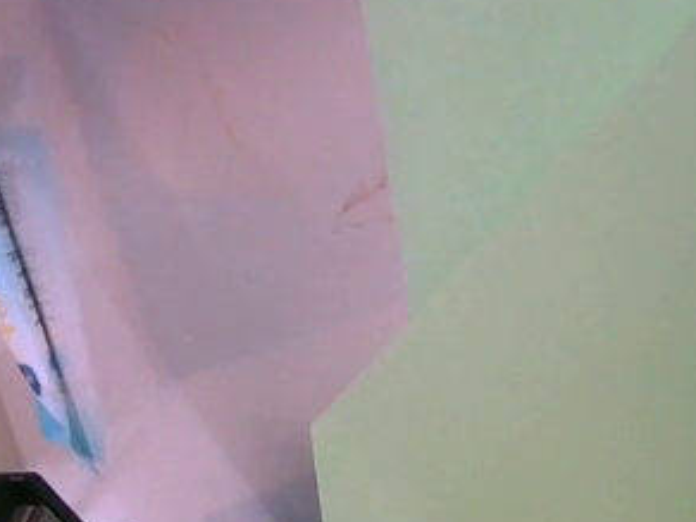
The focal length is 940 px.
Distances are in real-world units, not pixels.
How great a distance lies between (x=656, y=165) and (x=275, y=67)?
0.071 metres

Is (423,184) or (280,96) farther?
(280,96)

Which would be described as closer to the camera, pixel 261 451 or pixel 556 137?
pixel 556 137

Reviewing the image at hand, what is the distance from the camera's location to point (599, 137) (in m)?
0.082

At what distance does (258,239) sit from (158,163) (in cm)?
4.7

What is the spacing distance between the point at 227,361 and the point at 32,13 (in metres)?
0.115

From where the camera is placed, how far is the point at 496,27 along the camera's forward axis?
90 millimetres

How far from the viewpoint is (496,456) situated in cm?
10.0

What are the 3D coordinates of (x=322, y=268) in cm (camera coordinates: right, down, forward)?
(-0.3, 0.1, 14.2)

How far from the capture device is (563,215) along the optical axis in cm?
8.7

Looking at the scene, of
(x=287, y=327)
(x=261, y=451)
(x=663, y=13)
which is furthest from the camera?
(x=261, y=451)

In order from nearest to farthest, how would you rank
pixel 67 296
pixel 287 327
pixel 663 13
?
pixel 663 13 → pixel 287 327 → pixel 67 296

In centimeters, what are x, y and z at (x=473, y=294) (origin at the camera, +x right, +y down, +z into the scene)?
(1.4, 0.4, 10.0)

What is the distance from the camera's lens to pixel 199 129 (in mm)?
171

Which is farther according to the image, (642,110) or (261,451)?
(261,451)

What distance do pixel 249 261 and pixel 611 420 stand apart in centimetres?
9.4

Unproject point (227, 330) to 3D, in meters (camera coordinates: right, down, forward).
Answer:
(-0.024, 0.014, 0.192)

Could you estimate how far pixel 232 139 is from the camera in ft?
0.520

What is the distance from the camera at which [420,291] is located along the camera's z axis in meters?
0.115

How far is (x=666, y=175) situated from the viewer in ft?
0.252

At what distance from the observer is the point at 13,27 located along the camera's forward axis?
0.279 meters

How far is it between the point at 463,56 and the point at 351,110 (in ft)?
0.087

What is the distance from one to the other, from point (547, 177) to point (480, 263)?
1.4 centimetres
